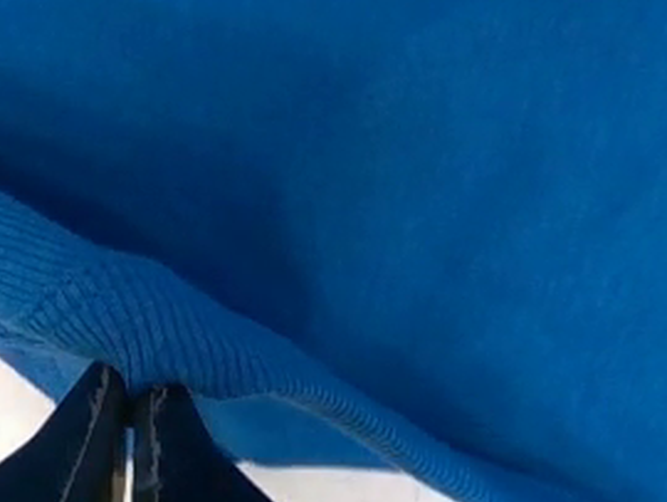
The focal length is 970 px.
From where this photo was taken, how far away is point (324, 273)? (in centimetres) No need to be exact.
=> 19 centimetres
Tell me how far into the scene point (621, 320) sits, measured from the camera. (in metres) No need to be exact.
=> 0.19 metres
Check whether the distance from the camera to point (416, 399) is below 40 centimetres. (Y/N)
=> Y
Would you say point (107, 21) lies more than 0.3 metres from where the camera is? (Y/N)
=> N
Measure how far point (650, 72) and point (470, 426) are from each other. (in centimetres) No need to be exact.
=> 8 centimetres
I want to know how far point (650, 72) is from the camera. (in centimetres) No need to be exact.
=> 17 centimetres
